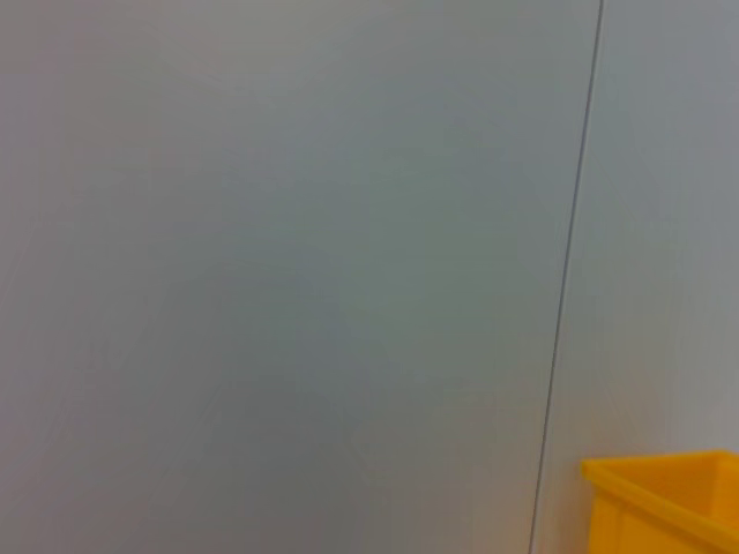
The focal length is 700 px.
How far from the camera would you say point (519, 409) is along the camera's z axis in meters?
0.438

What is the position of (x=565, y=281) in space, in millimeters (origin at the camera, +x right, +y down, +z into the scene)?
(130, 0, 451)

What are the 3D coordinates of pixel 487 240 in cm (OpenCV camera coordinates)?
(7.2, -2.3, 40.1)

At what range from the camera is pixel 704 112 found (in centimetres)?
53.3

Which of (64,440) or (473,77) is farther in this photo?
(473,77)

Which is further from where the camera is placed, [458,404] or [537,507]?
[537,507]

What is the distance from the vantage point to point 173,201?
0.947 feet

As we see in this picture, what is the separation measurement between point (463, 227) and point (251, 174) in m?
0.134

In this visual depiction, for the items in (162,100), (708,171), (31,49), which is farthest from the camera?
(708,171)

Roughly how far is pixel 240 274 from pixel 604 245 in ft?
0.890

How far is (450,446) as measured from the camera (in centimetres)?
40.4

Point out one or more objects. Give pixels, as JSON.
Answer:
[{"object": "trash can", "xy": [670, 502]}]

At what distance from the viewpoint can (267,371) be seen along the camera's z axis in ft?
1.061

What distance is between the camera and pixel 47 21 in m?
0.252

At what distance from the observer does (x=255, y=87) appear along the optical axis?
301mm

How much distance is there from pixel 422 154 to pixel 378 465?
0.165 metres

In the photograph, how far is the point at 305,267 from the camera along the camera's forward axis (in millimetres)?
328

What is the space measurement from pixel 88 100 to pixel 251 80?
68 millimetres
